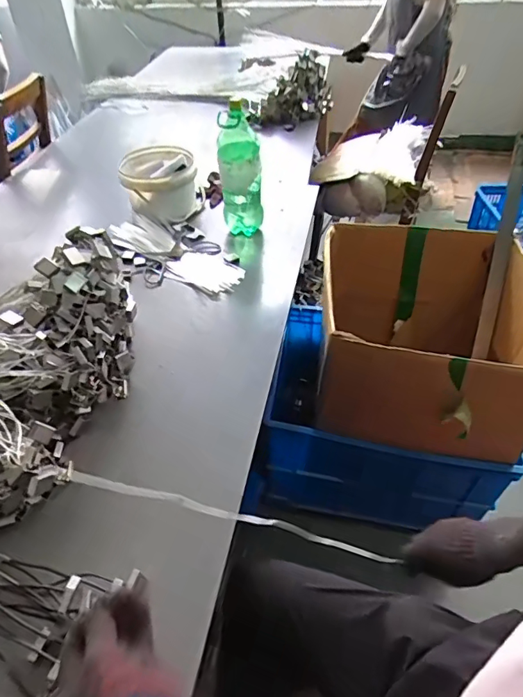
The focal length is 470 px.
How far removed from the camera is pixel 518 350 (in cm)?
141.0

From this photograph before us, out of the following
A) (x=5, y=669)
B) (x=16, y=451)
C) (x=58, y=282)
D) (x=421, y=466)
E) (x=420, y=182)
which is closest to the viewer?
(x=5, y=669)

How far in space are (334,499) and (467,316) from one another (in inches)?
25.86

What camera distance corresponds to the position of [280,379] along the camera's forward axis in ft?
4.620

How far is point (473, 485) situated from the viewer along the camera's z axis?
4.047ft

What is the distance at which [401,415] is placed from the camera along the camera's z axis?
1.091 metres

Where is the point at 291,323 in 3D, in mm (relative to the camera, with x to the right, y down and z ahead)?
(97, -82, 1538)

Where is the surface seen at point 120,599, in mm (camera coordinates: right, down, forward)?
(-148, 263, 497)

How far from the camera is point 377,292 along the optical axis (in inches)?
58.72

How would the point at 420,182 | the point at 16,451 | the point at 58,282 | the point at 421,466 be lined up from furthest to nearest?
the point at 420,182 > the point at 421,466 > the point at 58,282 > the point at 16,451

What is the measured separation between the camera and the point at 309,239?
6.135ft

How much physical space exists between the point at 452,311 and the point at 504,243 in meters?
0.229

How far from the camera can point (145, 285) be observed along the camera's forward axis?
3.650 feet

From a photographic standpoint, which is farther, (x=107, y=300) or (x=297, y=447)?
(x=297, y=447)

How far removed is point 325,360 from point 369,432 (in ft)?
0.956

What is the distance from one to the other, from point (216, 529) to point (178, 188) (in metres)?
0.984

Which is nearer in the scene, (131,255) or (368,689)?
(368,689)

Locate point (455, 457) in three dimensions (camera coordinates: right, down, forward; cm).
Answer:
(46.1, 26.0, 112.8)

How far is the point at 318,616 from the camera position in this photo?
64.8 centimetres

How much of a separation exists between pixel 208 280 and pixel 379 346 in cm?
42.6

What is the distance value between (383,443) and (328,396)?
0.201 meters

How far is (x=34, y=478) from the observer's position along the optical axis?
0.616 m

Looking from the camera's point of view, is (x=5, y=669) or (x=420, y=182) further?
(x=420, y=182)
